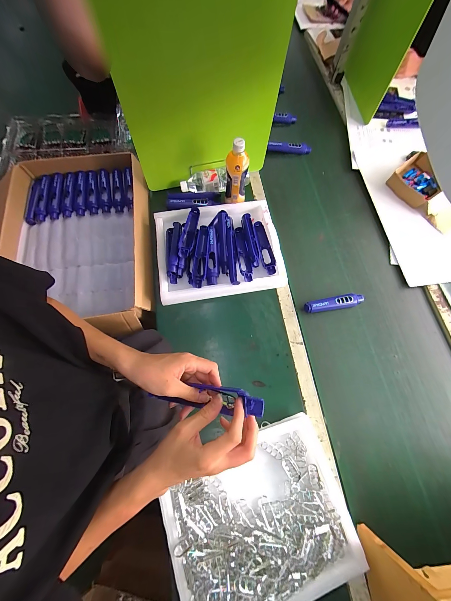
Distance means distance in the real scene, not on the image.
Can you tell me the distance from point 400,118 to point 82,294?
1316 millimetres

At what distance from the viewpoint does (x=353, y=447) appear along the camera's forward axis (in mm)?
568

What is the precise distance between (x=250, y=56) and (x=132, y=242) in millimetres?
551

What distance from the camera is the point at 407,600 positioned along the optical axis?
1.213 ft

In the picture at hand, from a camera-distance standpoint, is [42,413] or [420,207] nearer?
[42,413]

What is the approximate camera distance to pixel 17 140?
3.917 ft

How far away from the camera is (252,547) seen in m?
0.458

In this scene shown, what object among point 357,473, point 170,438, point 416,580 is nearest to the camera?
point 170,438

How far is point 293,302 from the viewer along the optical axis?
70.2 centimetres

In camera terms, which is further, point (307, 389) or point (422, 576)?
point (307, 389)

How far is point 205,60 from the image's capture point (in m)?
0.390

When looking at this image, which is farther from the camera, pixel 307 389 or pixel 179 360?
pixel 307 389

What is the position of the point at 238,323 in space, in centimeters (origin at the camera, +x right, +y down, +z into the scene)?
(3.5, 6.5, 66.6)

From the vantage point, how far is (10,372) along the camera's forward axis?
0.815 ft

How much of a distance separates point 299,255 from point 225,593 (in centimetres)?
77.7

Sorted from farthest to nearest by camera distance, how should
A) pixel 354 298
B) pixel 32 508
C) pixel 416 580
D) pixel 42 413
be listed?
pixel 354 298 > pixel 416 580 > pixel 42 413 > pixel 32 508

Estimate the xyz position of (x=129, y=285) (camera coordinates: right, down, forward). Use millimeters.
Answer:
(-290, -45, 721)

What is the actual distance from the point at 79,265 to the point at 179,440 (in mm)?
647

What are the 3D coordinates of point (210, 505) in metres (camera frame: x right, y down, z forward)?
(-0.032, 0.419, 0.490)

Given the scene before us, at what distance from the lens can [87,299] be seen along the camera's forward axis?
705 millimetres

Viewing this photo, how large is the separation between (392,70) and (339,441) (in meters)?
1.130

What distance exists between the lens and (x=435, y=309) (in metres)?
0.699

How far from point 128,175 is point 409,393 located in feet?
3.512
